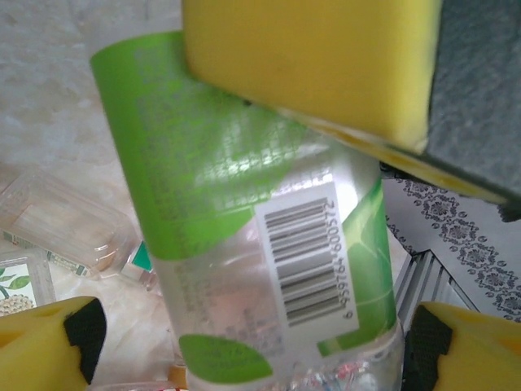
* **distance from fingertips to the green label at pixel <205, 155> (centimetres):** 5.6
